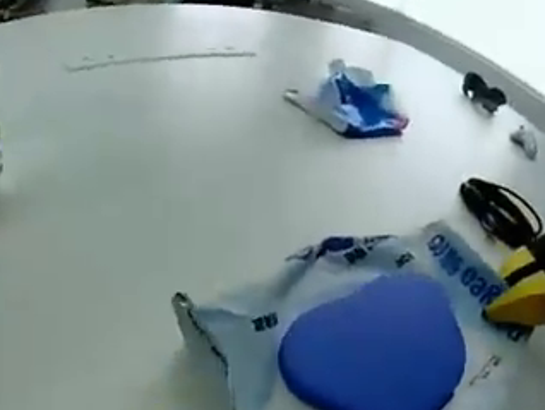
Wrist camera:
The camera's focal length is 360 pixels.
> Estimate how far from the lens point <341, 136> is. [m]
About 0.363 m from the camera.
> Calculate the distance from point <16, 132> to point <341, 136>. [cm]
Roughly 30.2 cm.
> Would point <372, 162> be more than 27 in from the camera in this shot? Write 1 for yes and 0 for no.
0
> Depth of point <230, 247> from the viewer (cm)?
Around 19.5 cm.
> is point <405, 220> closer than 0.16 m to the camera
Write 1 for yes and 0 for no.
0
